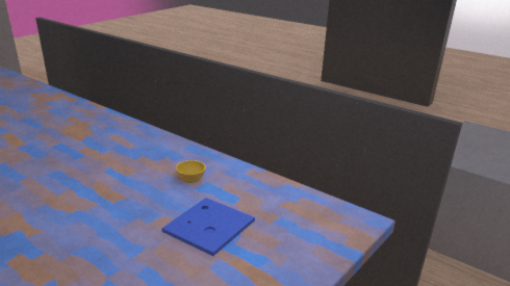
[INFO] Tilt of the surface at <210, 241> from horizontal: 0°
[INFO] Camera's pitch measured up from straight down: 64°
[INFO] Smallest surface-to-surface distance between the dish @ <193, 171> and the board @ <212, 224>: 6.9 cm
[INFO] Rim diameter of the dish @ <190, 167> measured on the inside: 6.0 cm
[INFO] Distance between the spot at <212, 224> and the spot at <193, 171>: 21.3 cm
